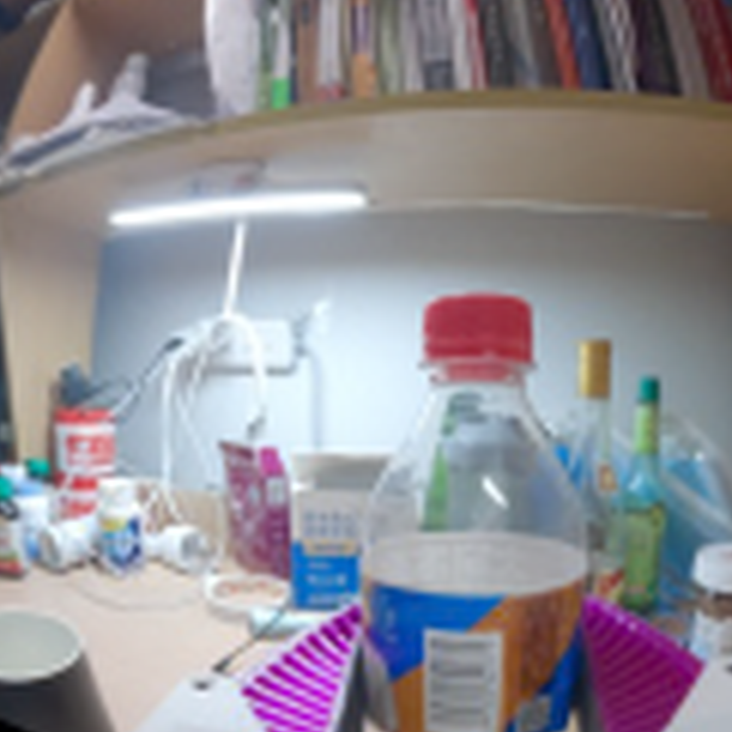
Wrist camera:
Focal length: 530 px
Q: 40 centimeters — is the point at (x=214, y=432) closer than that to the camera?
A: No
